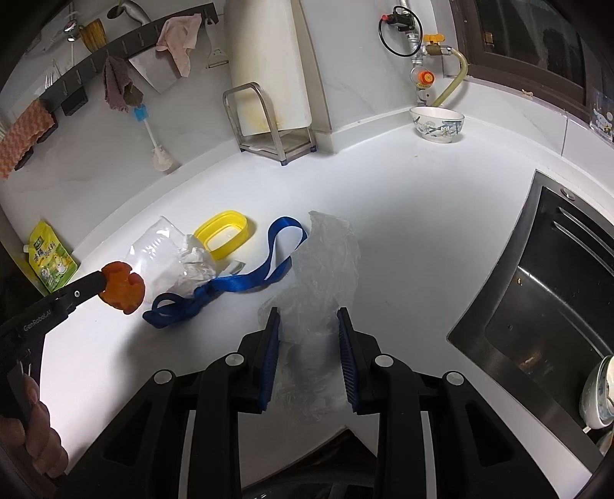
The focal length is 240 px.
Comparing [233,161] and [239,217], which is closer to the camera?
[239,217]

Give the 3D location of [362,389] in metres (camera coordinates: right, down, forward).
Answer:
(0.017, 0.042, 0.068)

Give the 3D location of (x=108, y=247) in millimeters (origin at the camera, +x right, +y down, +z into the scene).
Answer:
(-453, -31, 389)

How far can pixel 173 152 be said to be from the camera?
1.484 feet

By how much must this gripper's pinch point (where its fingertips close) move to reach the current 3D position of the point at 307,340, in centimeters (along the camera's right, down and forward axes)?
(-0.1, 0.1, -2.1)

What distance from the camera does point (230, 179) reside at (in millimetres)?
426

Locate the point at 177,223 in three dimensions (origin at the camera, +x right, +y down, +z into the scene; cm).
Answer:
(-22.6, -6.5, 35.7)

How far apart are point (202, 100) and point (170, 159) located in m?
0.161

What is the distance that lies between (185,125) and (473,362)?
64.4 centimetres

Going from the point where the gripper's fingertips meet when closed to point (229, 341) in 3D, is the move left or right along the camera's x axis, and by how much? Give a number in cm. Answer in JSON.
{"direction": "left", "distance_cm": 6.9}

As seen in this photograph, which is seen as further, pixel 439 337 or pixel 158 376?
pixel 439 337

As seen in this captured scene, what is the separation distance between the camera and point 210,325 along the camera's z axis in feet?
0.665

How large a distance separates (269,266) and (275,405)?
0.406 ft

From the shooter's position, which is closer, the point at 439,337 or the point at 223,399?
the point at 223,399

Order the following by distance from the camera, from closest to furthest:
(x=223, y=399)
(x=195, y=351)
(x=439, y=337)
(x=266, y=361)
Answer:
(x=223, y=399) → (x=266, y=361) → (x=439, y=337) → (x=195, y=351)

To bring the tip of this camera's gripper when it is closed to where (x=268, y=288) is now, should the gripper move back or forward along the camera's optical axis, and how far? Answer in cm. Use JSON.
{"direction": "forward", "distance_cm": 9.1}

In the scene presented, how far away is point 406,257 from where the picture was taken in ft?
0.689

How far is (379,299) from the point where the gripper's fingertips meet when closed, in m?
0.081

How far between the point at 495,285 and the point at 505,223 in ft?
0.343

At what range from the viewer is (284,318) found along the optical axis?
11.1 cm

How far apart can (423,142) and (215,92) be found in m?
0.482

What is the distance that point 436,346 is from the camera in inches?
5.81

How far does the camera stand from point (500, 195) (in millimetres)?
243

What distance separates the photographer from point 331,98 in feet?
1.149

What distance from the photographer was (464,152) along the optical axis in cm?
34.1

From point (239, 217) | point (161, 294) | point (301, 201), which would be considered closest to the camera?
point (161, 294)

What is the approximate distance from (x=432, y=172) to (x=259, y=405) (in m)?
0.365
